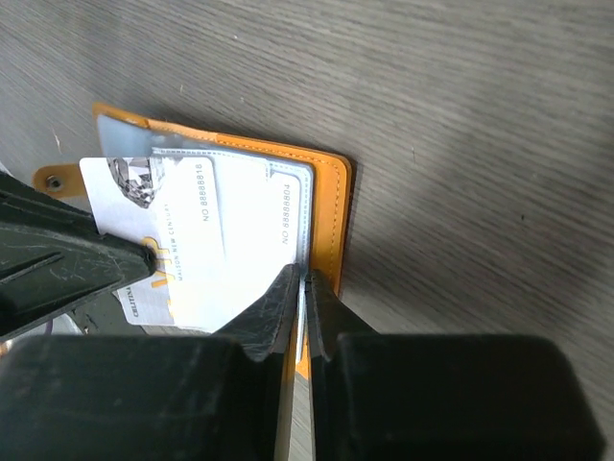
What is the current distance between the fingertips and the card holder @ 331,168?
45 mm

